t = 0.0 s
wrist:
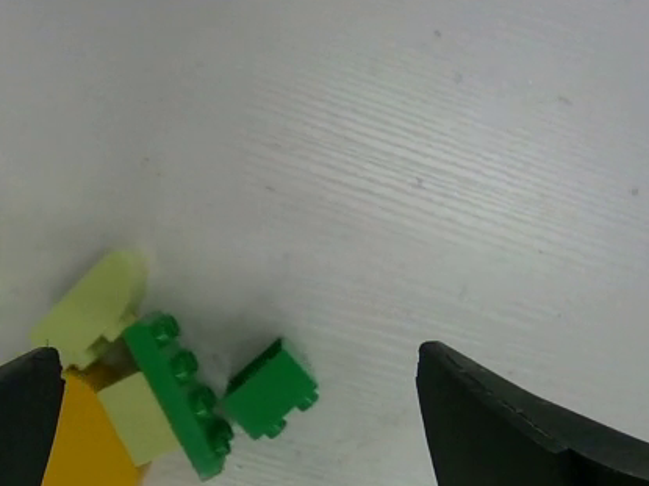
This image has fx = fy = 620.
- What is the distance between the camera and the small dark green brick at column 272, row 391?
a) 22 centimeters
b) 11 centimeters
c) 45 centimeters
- a) 22 centimeters
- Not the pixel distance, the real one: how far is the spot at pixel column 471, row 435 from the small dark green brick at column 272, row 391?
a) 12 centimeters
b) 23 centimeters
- a) 12 centimeters
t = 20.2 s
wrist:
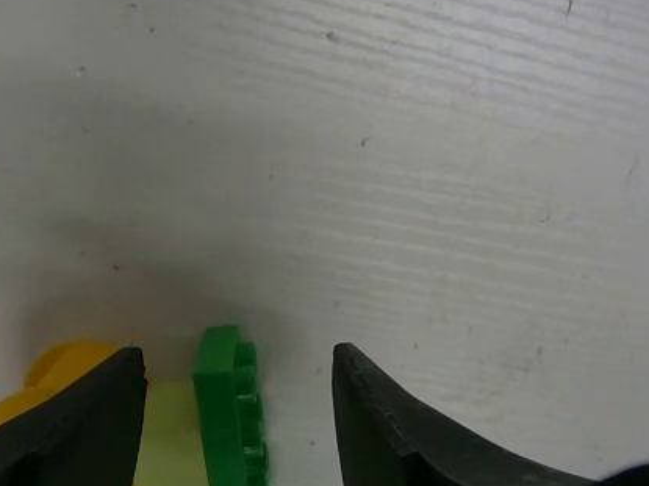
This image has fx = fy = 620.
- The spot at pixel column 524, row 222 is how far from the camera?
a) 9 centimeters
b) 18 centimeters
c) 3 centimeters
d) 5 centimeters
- b) 18 centimeters
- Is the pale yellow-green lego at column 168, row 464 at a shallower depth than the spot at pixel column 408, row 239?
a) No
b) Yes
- b) Yes
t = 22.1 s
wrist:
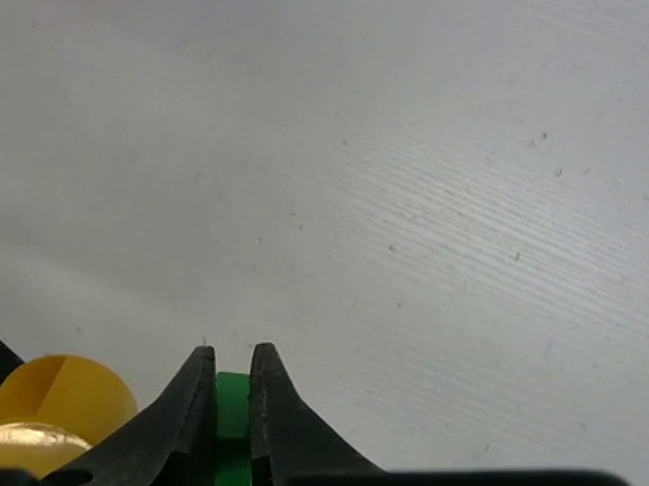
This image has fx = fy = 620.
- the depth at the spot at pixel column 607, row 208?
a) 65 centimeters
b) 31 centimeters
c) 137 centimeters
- b) 31 centimeters
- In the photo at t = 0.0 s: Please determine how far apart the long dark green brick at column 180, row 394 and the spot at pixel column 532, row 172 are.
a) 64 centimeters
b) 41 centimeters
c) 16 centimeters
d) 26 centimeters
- c) 16 centimeters
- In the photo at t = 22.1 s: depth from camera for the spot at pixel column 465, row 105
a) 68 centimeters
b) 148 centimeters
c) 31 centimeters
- c) 31 centimeters
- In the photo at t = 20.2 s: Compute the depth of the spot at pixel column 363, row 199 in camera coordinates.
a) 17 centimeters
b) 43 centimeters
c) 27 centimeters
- a) 17 centimeters
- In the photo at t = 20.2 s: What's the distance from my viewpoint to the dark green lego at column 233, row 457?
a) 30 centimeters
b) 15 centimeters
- b) 15 centimeters
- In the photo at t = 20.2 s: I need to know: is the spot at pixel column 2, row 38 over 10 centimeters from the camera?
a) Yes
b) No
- a) Yes
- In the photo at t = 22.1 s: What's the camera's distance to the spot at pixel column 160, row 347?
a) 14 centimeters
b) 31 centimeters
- b) 31 centimeters
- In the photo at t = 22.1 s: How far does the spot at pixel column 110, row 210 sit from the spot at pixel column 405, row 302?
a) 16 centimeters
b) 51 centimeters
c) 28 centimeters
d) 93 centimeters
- a) 16 centimeters
